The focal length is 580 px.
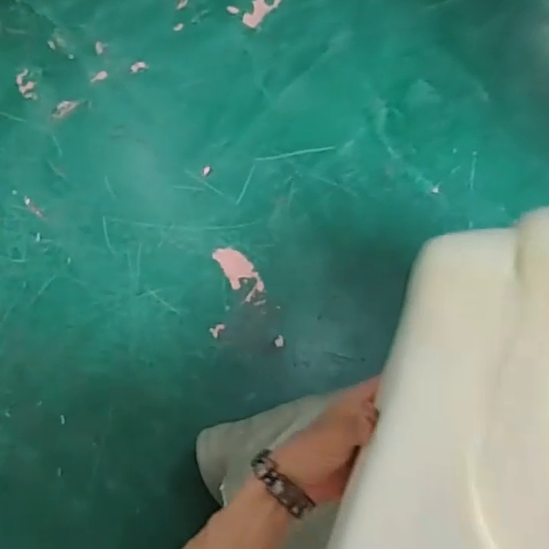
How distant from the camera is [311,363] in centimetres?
161.2

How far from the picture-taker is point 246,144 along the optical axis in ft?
6.378

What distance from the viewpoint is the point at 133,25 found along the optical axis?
2083 millimetres

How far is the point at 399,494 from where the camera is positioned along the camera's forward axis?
0.375m

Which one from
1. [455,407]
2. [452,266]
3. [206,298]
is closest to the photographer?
[455,407]

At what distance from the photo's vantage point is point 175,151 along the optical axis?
1899mm

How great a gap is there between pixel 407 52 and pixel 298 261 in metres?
0.898

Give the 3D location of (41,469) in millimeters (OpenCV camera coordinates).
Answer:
(-601, 503, 1396)

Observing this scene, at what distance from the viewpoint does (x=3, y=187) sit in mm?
1725

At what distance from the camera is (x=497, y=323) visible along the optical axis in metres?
0.390

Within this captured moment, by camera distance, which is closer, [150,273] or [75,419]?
[75,419]

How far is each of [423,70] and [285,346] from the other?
1109mm

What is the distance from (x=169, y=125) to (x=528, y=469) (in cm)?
174.8

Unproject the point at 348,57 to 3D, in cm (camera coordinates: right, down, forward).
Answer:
(22.5, -74.0, 215.2)

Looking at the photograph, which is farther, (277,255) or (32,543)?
(277,255)

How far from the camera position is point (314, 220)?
72.78 inches

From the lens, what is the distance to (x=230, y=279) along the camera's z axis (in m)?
1.714

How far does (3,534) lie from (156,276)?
2.659 feet

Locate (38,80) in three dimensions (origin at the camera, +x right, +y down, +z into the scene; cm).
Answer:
(-81.6, -67.1, 192.2)

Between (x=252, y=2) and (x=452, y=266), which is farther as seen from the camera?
(x=252, y=2)

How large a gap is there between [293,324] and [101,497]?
699mm

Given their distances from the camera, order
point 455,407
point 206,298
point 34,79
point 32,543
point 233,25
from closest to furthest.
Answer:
point 455,407
point 32,543
point 206,298
point 34,79
point 233,25

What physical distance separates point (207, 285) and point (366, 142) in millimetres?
716
